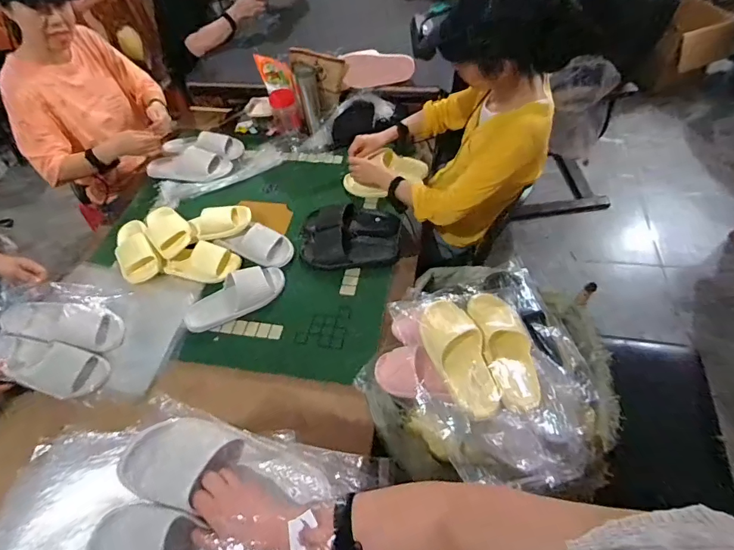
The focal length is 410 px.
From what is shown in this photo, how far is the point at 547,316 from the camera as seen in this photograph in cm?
102.1

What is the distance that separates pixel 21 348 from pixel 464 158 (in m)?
1.198

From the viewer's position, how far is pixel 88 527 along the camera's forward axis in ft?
1.810

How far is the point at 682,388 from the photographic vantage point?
1.155 meters

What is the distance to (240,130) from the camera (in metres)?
1.584

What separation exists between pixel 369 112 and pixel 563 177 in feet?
4.888

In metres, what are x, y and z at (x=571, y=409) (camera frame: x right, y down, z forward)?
(0.445, 0.294, 0.898)

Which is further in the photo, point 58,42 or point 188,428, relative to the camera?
point 58,42

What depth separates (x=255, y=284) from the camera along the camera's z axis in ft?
3.451

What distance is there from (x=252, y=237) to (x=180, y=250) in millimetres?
200

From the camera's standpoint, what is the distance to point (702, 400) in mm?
1134

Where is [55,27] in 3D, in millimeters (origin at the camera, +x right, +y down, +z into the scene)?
(-918, -731, 1211)

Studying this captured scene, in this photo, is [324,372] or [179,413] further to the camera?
[324,372]

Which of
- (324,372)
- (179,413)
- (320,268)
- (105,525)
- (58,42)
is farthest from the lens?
(58,42)

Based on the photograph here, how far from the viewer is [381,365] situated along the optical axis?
2.970 ft

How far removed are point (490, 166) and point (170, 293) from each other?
893mm

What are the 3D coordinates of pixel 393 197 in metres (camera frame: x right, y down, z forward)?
(0.076, -0.221, 1.181)

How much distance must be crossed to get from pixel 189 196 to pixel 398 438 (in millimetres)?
967

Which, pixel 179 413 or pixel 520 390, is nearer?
pixel 179 413

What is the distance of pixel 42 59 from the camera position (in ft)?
3.992

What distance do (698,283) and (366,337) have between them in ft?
6.254

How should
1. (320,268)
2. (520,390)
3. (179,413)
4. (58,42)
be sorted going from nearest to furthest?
(179,413) → (520,390) → (320,268) → (58,42)

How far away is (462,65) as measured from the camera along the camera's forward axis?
957 millimetres
